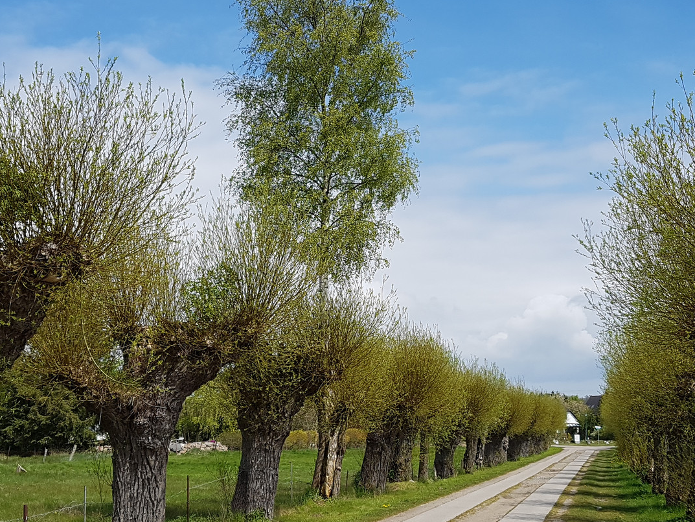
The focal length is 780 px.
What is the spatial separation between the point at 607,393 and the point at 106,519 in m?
36.0

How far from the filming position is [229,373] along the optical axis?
21055 millimetres

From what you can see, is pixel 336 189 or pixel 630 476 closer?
pixel 336 189

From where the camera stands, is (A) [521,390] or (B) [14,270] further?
(A) [521,390]

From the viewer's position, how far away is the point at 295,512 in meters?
24.0

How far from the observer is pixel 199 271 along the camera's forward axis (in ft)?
58.7

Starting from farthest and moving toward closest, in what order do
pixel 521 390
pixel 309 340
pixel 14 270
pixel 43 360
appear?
pixel 521 390
pixel 309 340
pixel 43 360
pixel 14 270

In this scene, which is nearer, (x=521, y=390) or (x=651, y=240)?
(x=651, y=240)

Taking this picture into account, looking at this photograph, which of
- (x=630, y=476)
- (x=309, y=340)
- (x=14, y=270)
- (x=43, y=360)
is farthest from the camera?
(x=630, y=476)

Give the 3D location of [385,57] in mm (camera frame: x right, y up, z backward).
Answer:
(1121, 6022, -23284)

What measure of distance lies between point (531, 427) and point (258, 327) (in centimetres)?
6163

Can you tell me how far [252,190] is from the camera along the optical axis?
22461 millimetres

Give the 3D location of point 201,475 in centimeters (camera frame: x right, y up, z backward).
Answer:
(-791, -1161, -4200)

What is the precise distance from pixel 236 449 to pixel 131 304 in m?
52.0

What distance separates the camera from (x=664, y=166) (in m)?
10.5

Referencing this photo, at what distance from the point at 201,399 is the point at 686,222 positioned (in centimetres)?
1667

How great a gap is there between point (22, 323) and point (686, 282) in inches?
374

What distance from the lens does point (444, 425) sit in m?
37.8

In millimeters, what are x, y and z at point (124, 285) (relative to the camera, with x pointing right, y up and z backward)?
(-4259, -478, -15016)

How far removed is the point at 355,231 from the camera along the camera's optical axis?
75.0 feet

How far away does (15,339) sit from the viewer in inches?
473

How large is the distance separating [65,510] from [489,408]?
28386 mm

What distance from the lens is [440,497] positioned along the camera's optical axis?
32.2m
